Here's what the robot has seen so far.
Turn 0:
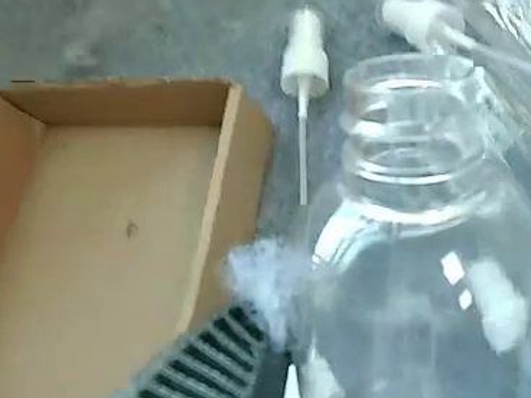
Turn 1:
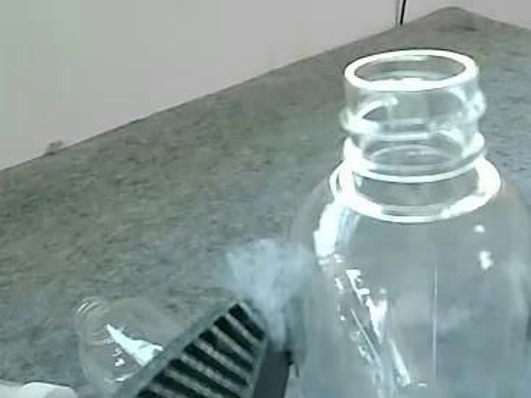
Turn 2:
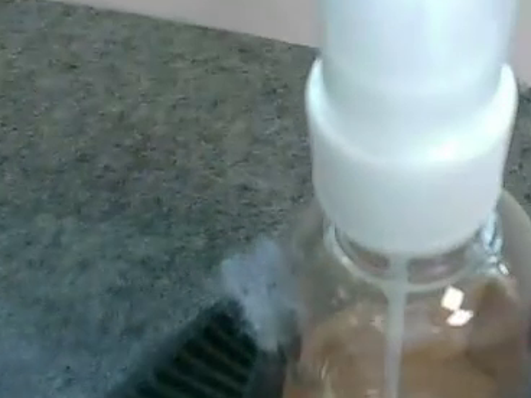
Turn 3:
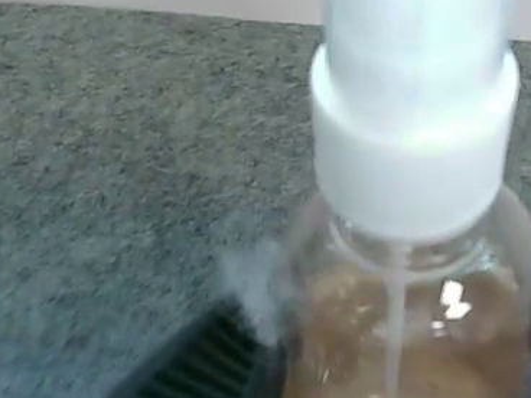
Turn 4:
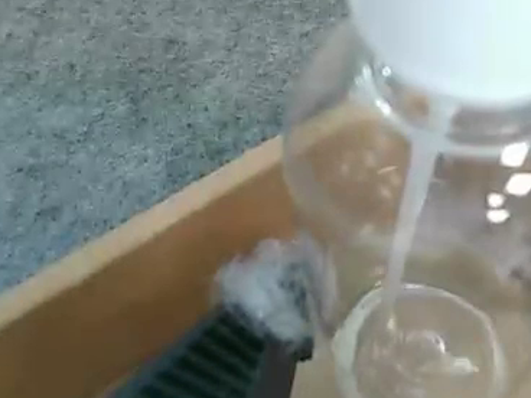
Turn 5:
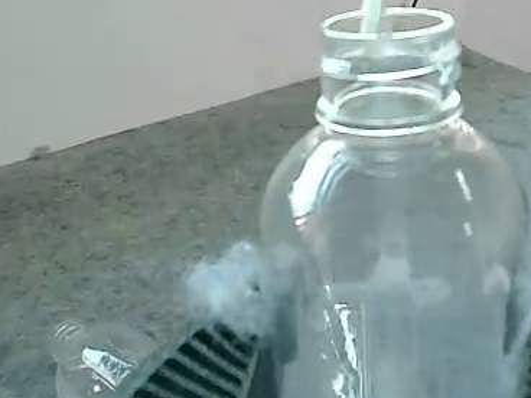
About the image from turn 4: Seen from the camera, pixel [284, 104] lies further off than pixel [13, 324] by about 7 centimetres.
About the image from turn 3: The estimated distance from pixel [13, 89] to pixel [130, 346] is 13 centimetres.
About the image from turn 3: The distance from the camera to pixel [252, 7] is 27 centimetres.
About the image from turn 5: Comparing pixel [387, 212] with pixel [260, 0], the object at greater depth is pixel [260, 0].
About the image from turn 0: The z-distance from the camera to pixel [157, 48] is 37 centimetres.
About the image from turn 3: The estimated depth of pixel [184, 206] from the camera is 22 centimetres.
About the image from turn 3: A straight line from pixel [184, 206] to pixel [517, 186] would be 11 centimetres long.
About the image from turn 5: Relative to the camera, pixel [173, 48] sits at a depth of 53 centimetres.
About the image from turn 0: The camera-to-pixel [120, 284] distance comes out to 33 centimetres.
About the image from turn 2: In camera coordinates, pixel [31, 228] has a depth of 24 centimetres.
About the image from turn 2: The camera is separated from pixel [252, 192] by 24 centimetres.
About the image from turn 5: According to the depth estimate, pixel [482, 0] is 74 centimetres from the camera.
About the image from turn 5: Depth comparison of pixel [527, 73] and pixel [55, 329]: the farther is pixel [527, 73].
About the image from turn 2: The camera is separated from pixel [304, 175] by 24 centimetres.
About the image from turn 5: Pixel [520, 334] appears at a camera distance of 10 centimetres.
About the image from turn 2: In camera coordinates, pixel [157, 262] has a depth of 22 centimetres.
